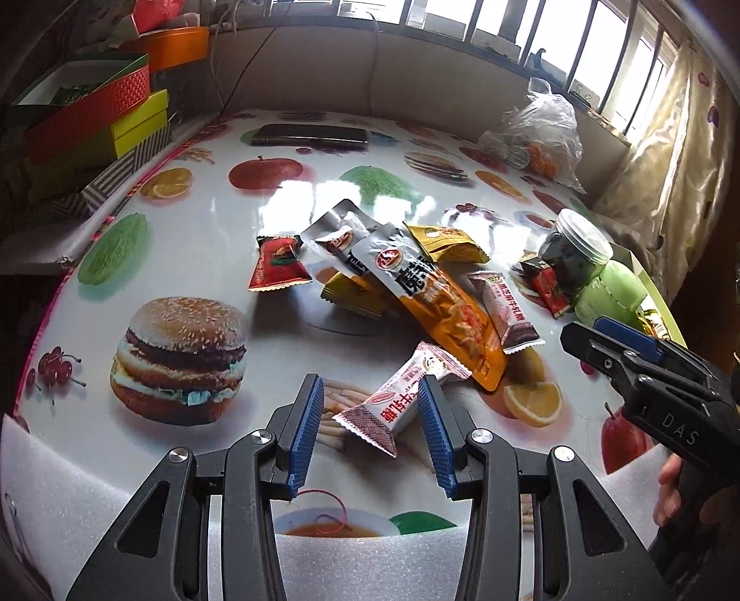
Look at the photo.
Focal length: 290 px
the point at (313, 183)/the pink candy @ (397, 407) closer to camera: The pink candy @ (397, 407).
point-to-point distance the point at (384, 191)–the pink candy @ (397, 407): 22.7 centimetres.
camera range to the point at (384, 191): 27.7 centimetres.
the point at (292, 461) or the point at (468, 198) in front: The point at (292, 461).
